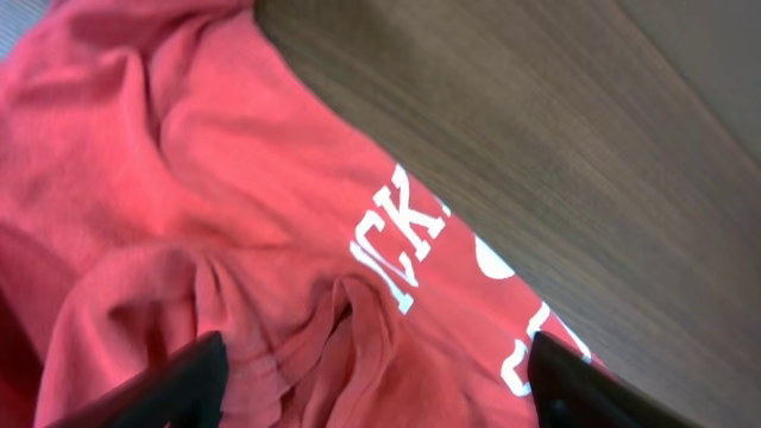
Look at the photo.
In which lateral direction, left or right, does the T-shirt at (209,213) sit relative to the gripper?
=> The answer is left.
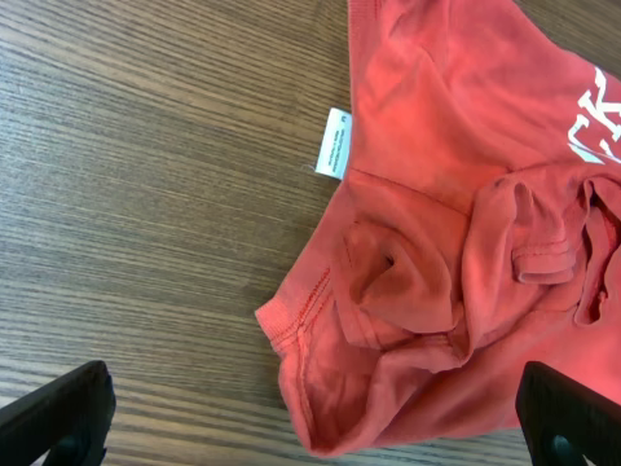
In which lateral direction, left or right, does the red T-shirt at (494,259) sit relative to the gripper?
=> The answer is right.
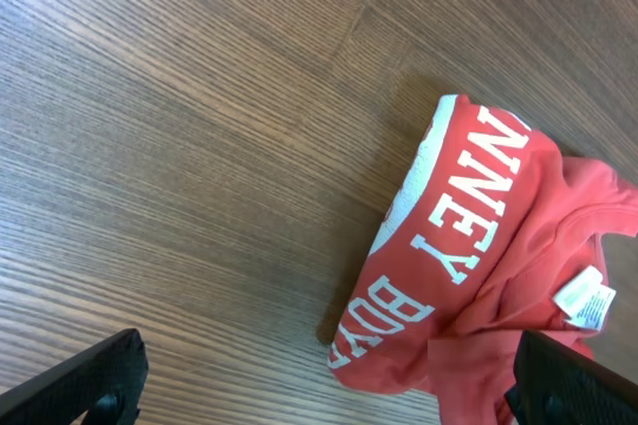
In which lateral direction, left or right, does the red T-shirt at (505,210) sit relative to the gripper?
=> The answer is right.
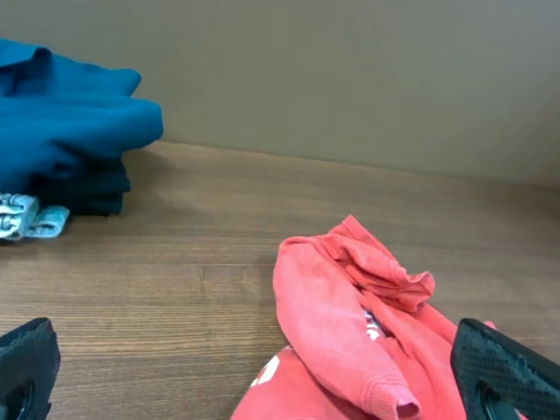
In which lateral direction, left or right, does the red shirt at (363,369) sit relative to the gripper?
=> The answer is right.
